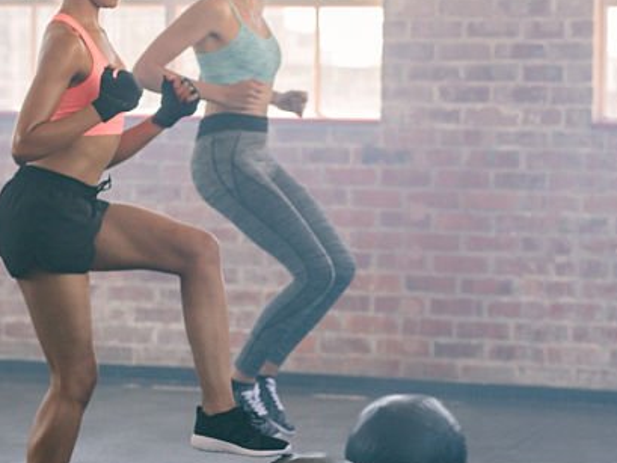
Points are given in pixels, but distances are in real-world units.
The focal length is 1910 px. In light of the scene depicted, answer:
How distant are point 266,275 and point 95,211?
13.9ft

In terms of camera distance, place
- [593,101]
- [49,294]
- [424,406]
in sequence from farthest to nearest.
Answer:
[593,101] → [424,406] → [49,294]

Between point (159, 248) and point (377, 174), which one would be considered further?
point (377, 174)

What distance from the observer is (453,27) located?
885 cm

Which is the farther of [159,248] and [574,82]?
[574,82]

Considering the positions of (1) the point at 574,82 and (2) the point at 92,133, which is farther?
(1) the point at 574,82

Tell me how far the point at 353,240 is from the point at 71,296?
4326 mm

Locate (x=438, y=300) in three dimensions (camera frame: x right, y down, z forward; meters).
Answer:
(0.60, 0.32, 8.89)

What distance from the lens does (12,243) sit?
4.71 m

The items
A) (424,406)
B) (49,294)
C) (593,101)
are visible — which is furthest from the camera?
(593,101)

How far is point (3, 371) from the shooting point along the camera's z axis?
949 cm

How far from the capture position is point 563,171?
8719 mm

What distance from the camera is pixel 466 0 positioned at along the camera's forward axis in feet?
29.0

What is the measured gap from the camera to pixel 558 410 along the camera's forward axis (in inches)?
330

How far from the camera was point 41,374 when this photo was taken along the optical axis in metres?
9.40

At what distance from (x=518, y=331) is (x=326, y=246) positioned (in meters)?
2.17

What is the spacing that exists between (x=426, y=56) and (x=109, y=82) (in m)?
4.31

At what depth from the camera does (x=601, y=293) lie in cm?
869

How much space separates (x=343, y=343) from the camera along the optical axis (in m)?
9.01

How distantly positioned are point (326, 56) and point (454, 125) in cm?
74

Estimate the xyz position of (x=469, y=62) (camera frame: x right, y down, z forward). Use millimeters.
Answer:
(734, -768, 8834)

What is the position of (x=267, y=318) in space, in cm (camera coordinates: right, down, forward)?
(-14, 31, 678)

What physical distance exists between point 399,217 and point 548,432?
1.58 meters
